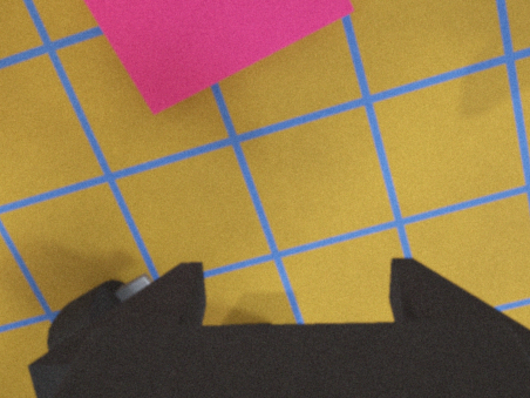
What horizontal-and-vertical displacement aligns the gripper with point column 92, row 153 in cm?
left: 8.5 and up: 2.3
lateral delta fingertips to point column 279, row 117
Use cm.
left: 0.7
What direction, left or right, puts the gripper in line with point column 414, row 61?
right
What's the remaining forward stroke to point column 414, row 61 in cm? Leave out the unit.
5.8
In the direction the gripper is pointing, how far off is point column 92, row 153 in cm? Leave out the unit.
5.9
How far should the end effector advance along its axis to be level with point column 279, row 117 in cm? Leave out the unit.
5.8
